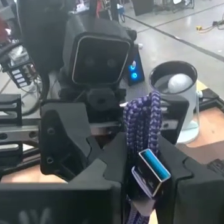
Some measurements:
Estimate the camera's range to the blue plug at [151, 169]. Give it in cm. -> The blue plug at [151, 169] lies at roughly 7.2 centimeters from the camera.
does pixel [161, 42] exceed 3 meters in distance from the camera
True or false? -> true
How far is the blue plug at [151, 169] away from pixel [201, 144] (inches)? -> The Euclidean distance from the blue plug at [151, 169] to pixel [201, 144] measures 19.8 inches.
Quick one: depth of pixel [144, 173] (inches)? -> From the viewpoint of this photo, pixel [144, 173] is 3.0 inches away.
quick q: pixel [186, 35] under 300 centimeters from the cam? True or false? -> false
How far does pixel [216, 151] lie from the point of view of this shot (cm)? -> The z-distance from the camera to pixel [216, 151] is 48.8 centimeters.
